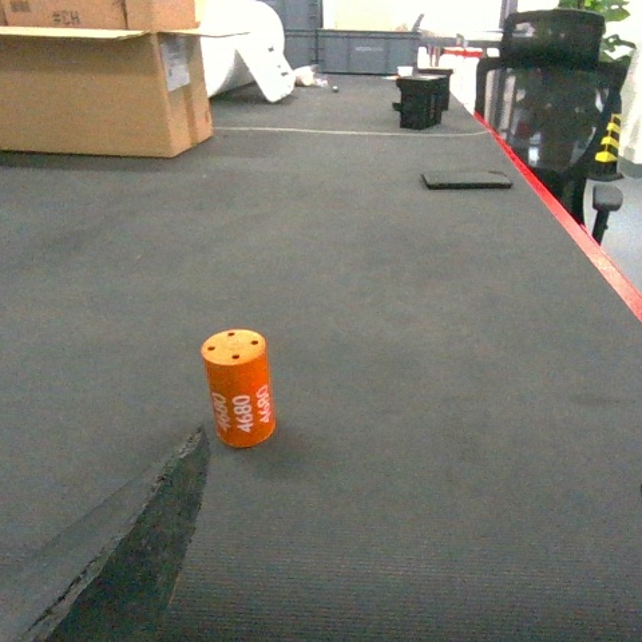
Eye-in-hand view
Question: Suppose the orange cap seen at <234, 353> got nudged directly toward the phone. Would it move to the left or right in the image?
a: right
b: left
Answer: a

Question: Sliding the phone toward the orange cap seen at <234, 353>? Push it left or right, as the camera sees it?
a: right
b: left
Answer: b

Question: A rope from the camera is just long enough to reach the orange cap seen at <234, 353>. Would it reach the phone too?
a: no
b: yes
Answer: a

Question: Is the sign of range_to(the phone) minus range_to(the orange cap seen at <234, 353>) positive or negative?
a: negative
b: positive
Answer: b

